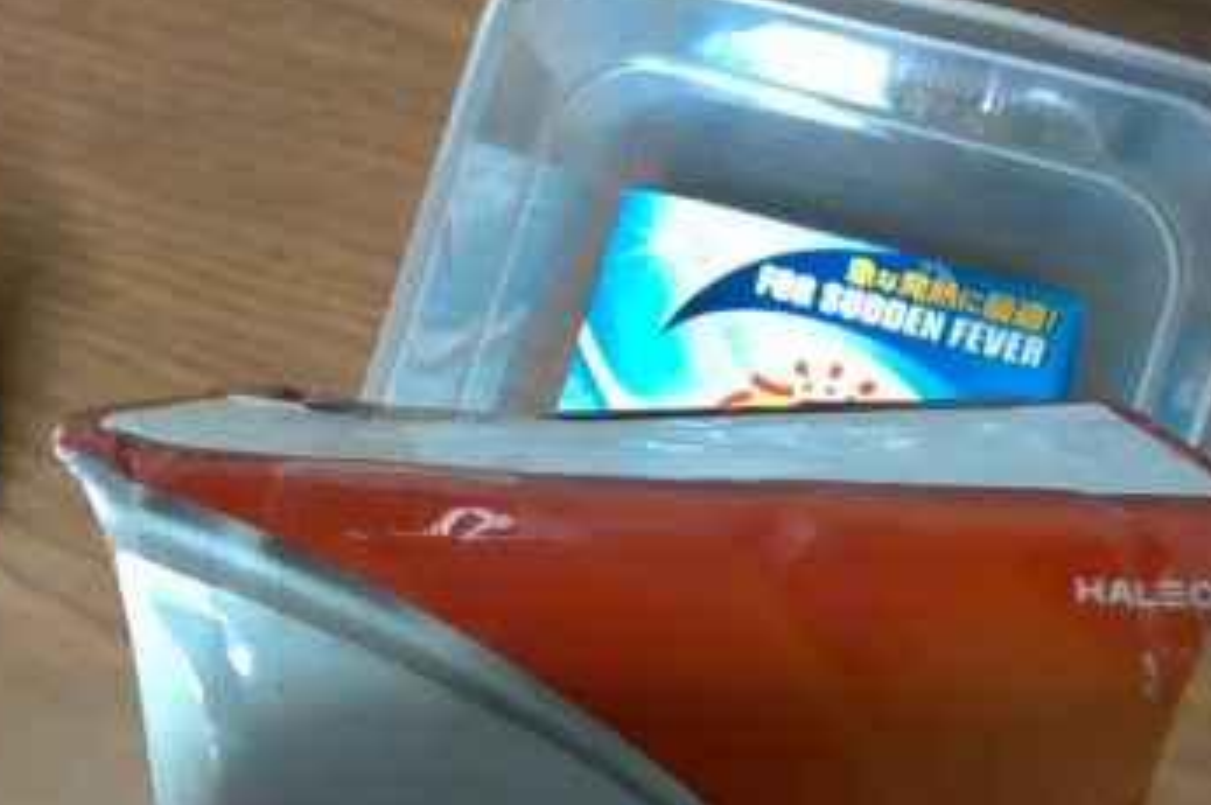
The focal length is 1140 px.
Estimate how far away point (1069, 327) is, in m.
0.231
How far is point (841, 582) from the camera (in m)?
0.060
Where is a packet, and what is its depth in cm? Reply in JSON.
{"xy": [663, 705], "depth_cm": 6.2}
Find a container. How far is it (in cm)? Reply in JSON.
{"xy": [873, 110], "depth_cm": 20.0}
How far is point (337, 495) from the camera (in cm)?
6.1
